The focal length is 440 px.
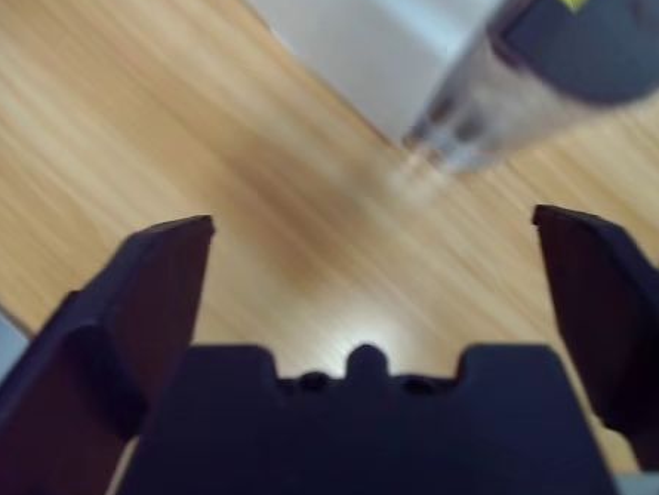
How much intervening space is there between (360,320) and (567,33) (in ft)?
0.73

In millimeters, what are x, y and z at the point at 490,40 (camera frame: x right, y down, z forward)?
(63, -80, 165)

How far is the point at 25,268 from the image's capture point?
0.32 m

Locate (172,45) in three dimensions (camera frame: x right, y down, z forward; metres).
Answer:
(-0.113, -0.146, 0.326)

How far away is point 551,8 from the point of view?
163 mm

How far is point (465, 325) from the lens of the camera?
0.33 metres

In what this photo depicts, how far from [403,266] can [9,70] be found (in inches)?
12.23

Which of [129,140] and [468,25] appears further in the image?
[129,140]

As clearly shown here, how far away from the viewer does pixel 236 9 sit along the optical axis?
0.33 metres

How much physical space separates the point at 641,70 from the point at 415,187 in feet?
0.58

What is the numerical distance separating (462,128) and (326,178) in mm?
112

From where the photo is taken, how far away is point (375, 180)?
327 mm

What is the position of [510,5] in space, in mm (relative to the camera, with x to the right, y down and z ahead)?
(68, -92, 160)

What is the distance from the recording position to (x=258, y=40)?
1.077ft

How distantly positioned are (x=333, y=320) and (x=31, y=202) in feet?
0.73

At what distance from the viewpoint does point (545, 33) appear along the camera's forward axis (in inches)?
6.40

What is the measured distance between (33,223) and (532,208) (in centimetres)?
36.0

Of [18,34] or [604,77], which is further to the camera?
[18,34]

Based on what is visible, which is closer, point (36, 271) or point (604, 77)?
point (604, 77)

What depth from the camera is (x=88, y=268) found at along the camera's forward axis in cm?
31.7

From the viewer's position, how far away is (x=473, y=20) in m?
0.16
